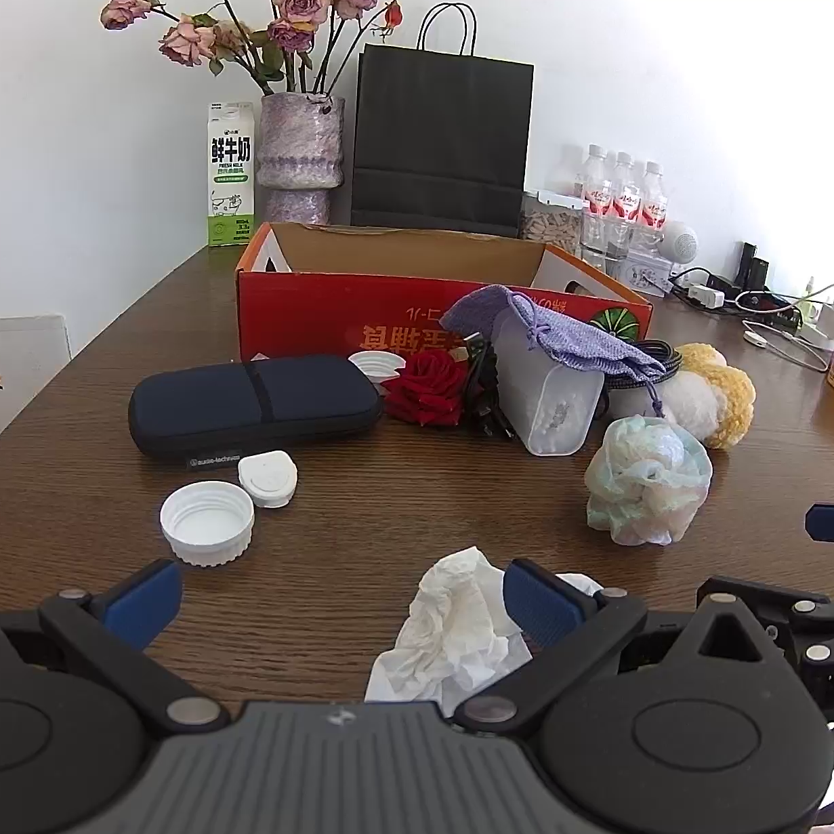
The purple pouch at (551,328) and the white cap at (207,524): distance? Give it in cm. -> The direct distance between the purple pouch and the white cap works out to 19.9 cm.
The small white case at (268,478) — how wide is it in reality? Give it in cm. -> The real-world width of the small white case at (268,478) is close to 2.7 cm.
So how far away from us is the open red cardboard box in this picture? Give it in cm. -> The distance between the lens and the open red cardboard box is 34.3 cm.
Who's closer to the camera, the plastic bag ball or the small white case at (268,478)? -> Comparing the plastic bag ball with the small white case at (268,478), the nearer to the camera is the plastic bag ball.
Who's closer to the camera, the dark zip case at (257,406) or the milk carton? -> Measured from the camera, the closer of the dark zip case at (257,406) and the milk carton is the dark zip case.
